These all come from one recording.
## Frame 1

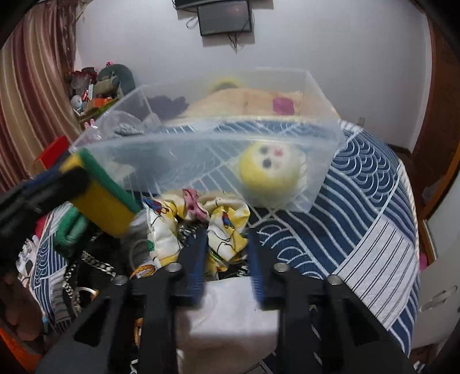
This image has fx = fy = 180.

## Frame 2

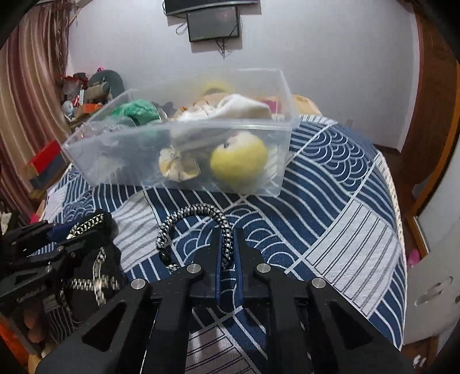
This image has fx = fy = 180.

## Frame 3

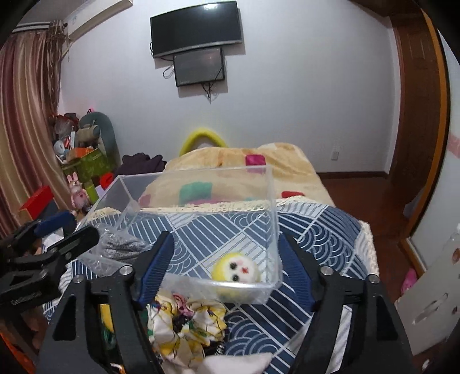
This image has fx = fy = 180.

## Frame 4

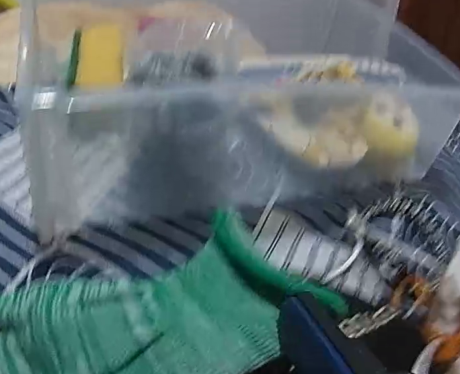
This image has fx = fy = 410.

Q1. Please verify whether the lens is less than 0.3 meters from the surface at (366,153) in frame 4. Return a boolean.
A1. True

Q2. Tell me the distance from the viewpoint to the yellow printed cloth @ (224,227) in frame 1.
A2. 0.108 meters

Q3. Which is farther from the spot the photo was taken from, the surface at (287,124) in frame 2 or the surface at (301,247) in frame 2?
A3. The surface at (301,247) in frame 2

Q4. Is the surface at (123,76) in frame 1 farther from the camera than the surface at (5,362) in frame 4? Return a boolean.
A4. True

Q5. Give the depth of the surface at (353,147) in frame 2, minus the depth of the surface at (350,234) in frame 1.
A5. 0.047 meters

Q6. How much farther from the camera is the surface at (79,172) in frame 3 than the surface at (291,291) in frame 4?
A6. 1.048 meters

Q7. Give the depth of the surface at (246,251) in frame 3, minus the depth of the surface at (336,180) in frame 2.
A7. 0.075 meters

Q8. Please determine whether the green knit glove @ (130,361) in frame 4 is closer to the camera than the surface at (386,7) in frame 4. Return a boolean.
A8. True

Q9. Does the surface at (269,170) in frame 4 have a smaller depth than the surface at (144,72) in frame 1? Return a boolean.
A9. True

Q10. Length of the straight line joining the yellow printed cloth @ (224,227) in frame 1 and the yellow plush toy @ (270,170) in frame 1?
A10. 0.045 meters

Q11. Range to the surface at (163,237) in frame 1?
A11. 0.102 meters

